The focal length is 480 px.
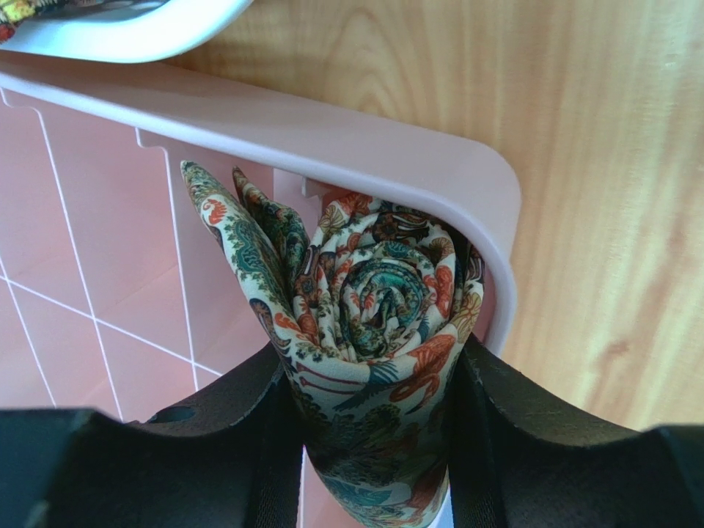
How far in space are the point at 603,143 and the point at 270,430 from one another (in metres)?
0.156

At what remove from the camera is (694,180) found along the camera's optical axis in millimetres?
158

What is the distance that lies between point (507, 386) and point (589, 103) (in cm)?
12.0

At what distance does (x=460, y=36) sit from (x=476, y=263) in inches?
4.01

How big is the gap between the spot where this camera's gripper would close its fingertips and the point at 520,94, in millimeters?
100

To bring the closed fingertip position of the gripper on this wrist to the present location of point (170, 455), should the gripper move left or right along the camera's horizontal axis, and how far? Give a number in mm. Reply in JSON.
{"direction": "left", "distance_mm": 26}

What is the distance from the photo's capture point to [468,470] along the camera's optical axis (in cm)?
8.2

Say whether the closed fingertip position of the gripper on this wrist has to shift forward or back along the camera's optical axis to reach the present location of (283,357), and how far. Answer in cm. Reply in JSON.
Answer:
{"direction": "back", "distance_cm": 5.6}

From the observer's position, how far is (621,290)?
0.612 ft

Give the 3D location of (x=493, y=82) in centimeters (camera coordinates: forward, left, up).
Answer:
(17.2, -5.2, 6.7)

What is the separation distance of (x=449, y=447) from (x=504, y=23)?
140mm

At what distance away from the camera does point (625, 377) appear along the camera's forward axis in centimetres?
20.4

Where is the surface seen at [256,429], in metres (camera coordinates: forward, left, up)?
(0.068, 0.013, -0.023)

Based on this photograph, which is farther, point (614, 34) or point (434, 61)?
point (434, 61)

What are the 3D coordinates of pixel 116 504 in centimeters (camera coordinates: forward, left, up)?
(3.7, 1.8, -1.9)

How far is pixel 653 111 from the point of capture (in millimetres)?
154

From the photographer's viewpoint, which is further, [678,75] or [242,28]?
[242,28]

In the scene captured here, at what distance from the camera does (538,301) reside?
205 mm

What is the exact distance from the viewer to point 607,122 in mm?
161

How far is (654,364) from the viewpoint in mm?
196

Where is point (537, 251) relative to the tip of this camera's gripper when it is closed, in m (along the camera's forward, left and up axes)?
(0.046, -0.068, 0.026)

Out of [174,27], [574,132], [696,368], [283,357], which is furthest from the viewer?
[696,368]

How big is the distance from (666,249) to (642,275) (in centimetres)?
1.4

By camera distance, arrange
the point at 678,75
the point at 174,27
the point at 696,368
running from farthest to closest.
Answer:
1. the point at 696,368
2. the point at 678,75
3. the point at 174,27

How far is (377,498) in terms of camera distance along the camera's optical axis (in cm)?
10.9

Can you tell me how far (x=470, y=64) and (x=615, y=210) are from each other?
0.078 m
